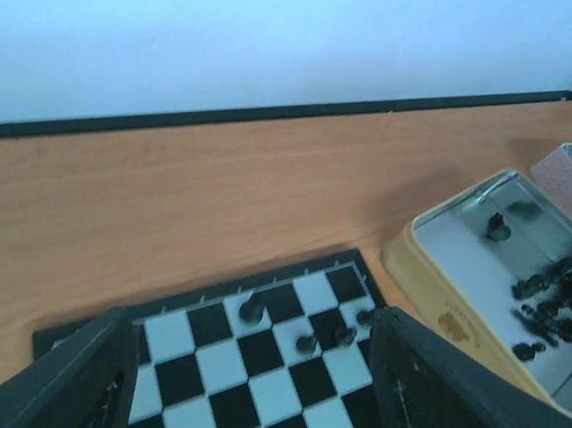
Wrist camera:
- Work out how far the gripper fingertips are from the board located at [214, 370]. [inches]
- Approx. 8.5 in
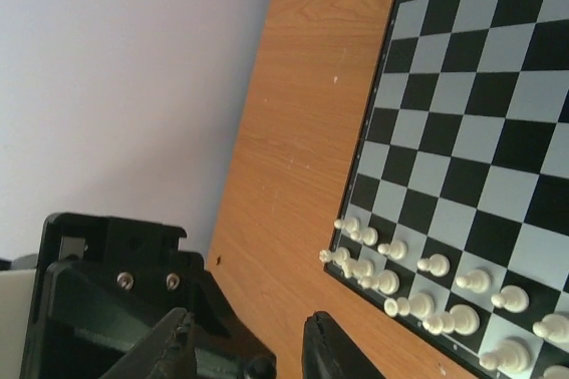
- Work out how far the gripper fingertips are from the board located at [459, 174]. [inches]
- Approx. 10.0 in
